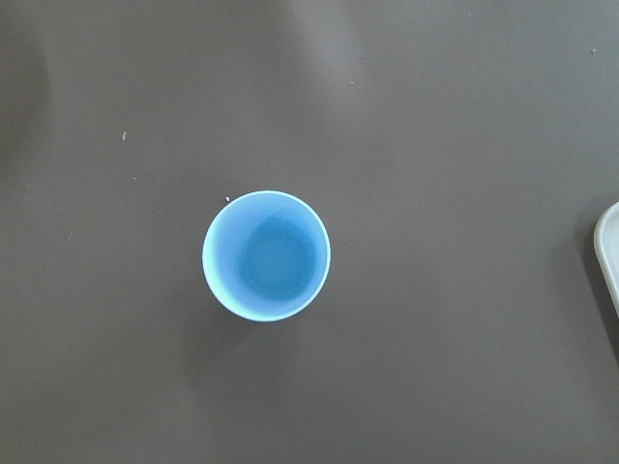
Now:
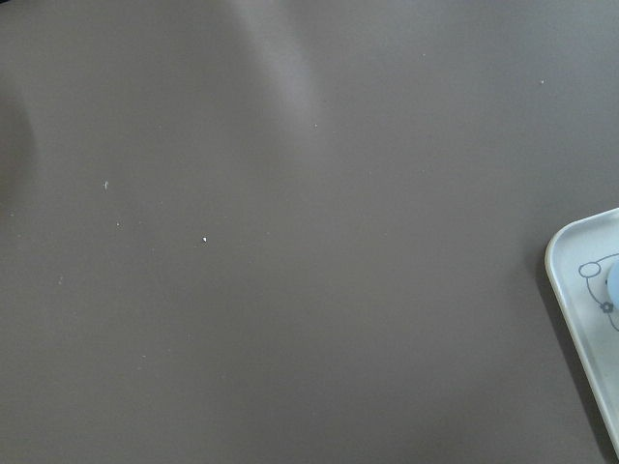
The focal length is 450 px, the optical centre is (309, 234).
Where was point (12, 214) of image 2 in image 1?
[21, 162]
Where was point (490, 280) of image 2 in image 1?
[534, 256]
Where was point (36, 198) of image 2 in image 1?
[48, 147]
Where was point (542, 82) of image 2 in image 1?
[593, 50]
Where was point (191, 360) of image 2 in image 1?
[208, 326]
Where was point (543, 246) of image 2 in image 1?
[592, 221]
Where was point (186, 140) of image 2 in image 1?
[211, 93]
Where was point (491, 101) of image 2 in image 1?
[539, 66]
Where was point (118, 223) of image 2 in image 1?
[135, 177]
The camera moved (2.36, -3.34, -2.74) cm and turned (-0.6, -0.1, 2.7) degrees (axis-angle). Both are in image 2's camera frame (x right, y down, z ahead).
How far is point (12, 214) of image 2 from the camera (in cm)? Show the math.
Match in image 1: (21, 162)
Lens distortion: small
Without the rotation = (21, 162) rotated by (0.6, 0.1, -2.7) degrees = (18, 171)
Parallax in y = 171 - 214 = -43 px
Pixels from centre = 171 - 234 = -63 px
Depth = (focal length * move down - pixels from centre * move ahead) / parallax = (450 * (-3.34) - (-63) * (-2.74)) / (-43) = (-1503 - 172.62) / (-43) = -1675.62 / (-43) = 39.0 cm
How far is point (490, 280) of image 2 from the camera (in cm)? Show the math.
Match in image 1: (534, 256)
Lens distortion: small
Without the rotation = (534, 256) rotated by (0.6, 0.1, -2.7) degrees = (536, 241)
Parallax in x = 536 - 490 = 46 px
Pixels from centre = 536 - 309 = 227 px
Depth = (focal length * move right - pixels from centre * move ahead) / parallax = (450 * 2.36 - 227 * (-2.74)) / 46 = (1062 - (-621.98)) / 46 = 1683.98 / 46 = 36.6 cm
